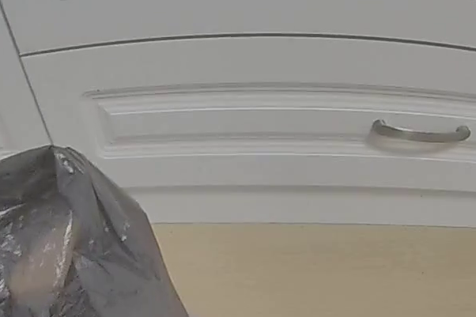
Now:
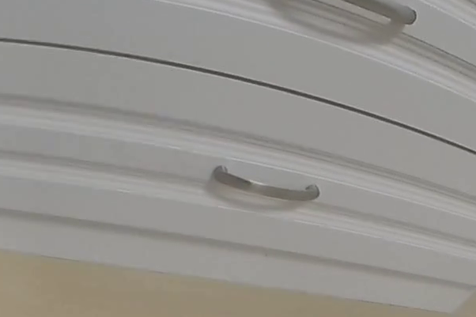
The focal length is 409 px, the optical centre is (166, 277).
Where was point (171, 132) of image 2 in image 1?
[330, 96]
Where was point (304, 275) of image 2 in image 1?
[457, 210]
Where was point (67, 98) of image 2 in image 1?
[235, 80]
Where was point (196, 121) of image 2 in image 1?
[353, 83]
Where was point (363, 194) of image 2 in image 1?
out of view
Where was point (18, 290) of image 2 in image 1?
[200, 257]
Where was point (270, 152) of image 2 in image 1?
[420, 101]
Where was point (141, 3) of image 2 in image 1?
out of view
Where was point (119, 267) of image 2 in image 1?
[286, 224]
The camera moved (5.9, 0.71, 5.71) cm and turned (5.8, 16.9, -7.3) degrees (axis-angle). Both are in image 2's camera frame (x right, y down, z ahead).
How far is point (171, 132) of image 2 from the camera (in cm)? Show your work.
Match in image 1: (330, 96)
Lens distortion: too large to triangulate
Depth ≈ 35.3 cm
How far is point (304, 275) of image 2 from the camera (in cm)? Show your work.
Match in image 1: (457, 210)
Lens distortion: too large to triangulate
Depth ≈ 50.4 cm
